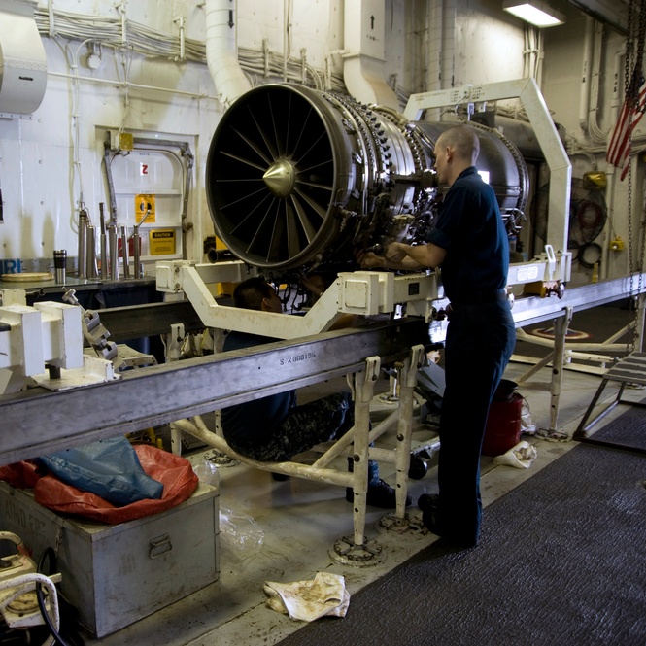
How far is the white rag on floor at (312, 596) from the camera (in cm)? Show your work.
Edge pixels: (268, 606), (349, 593)
Real size ~ 27.6 cm
Size in pixels = sqrt((349 - 268)**2 + (606 - 593)**2) = 82 px
Focal length ~ 650 px
Distance from the camera = focal length * real size / size in pixels = 650 * 27.6 / 82 = 218.8 cm
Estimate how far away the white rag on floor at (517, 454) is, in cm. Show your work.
Edge pixels: (496, 464), (529, 443)
Real size ~ 20.5 cm
Size in pixels = sqrt((529 - 496)**2 + (464 - 443)**2) = 39 px
Distance from the camera = focal length * real size / size in pixels = 650 * 20.5 / 39 = 341.7 cm
